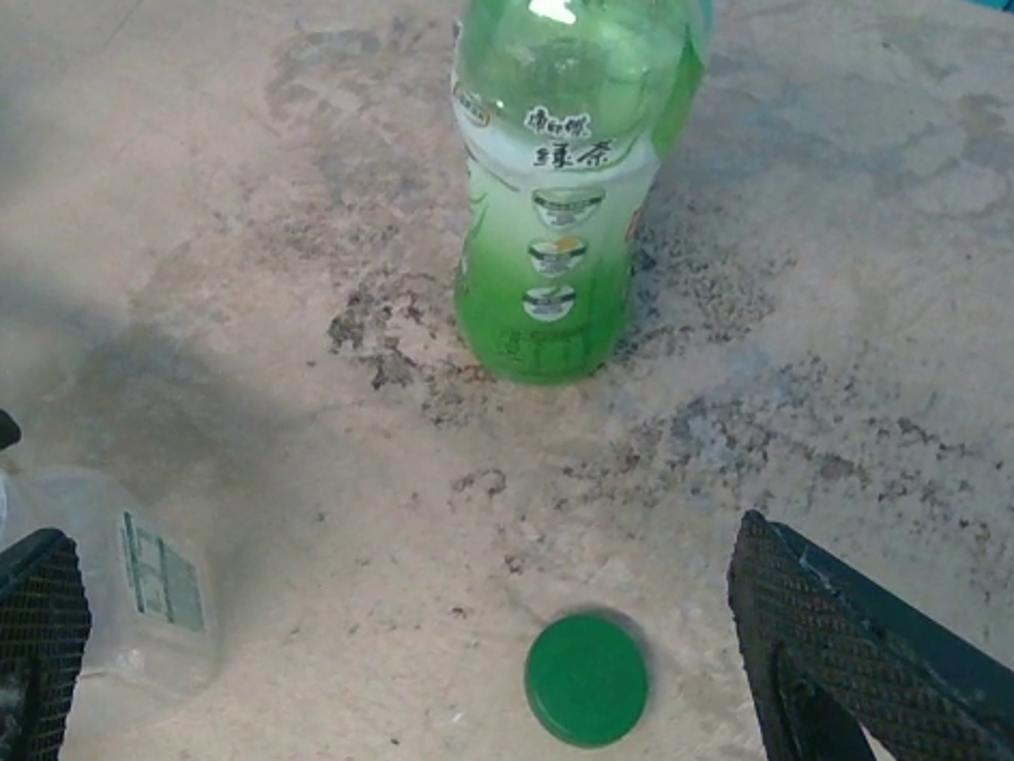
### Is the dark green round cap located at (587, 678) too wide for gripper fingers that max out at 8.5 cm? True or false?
false

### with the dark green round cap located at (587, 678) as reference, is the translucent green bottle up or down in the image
up

